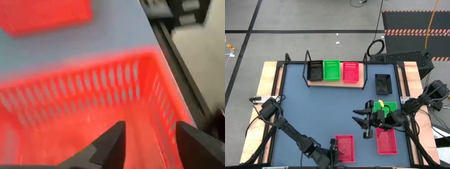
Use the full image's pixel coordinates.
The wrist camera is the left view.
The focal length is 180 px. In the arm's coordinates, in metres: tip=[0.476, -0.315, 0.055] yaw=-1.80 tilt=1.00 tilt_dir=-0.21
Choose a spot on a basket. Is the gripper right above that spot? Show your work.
Basket: at (62, 113)
Going straight down, the gripper lands at: (147, 162)
Gap right in the image ~ -0.090 m
Gap up in the image ~ 0.052 m
Image right, in the arm's axes = (cos(yaw), sin(yaw)) = (cos(-1.80), sin(-1.80)) = (-0.227, -0.974)
Image up, in the arm's axes = (-sin(yaw), cos(yaw)) = (0.974, -0.227)
Move = gap right * image right + gap up * image up = -0.090 * (-0.227, -0.974) + 0.052 * (0.974, -0.227) = (0.071, 0.076) m
New position = tip + move = (0.476, -0.315) + (0.071, 0.076) = (0.547, -0.239) m
Length of the move = sqrt(0.071**2 + 0.076**2) = 0.104 m
Lined up (within 0.02 m)? 0.104 >= 0.02, so no
